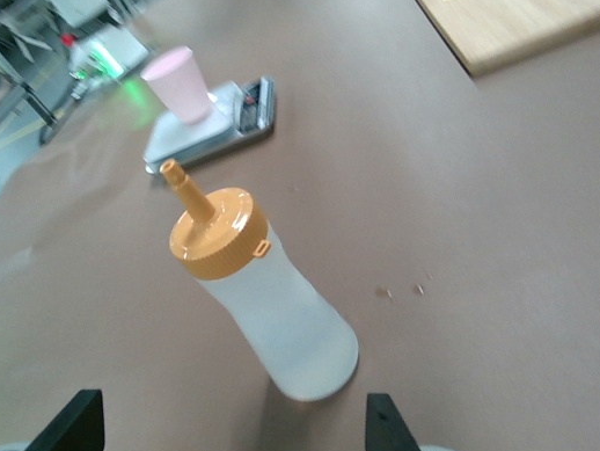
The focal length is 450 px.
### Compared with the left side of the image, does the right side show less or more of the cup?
Less

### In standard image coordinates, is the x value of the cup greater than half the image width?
No

